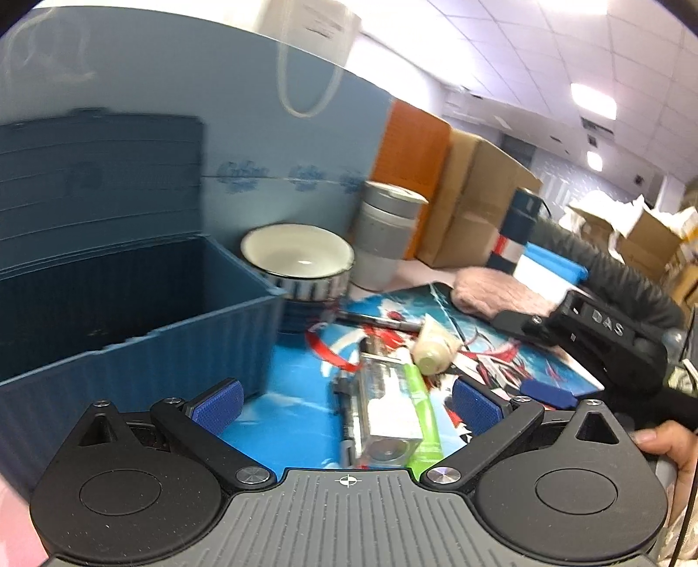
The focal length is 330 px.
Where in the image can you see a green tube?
[422, 410]

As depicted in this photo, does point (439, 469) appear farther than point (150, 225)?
No

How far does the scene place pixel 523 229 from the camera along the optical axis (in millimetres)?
556

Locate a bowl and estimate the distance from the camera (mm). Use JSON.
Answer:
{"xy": [299, 262], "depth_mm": 301}

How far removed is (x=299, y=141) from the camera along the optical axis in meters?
0.308

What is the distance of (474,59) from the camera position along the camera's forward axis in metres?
3.285

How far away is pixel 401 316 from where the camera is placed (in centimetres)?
42.4

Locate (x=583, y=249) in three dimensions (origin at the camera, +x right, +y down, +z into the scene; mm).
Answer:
(1158, -258, 1305)

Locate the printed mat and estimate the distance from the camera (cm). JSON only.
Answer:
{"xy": [297, 401], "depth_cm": 24.9}

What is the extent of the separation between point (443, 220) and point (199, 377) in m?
0.537

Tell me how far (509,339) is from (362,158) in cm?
34.0

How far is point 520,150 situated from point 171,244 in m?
7.104

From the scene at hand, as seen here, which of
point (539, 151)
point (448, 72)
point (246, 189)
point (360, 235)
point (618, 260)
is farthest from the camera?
point (539, 151)

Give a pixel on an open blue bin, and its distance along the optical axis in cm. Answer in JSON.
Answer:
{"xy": [131, 314], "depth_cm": 22.3}

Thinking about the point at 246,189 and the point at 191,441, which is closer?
the point at 191,441

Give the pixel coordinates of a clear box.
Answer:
(383, 419)

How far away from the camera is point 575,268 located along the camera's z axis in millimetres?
1078

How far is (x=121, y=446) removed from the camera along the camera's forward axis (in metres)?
0.060

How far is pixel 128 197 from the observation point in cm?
18.8

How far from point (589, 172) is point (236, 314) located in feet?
23.288

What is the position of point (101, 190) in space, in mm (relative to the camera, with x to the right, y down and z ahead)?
(-174, -78, 169)

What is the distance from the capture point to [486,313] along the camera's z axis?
471 mm
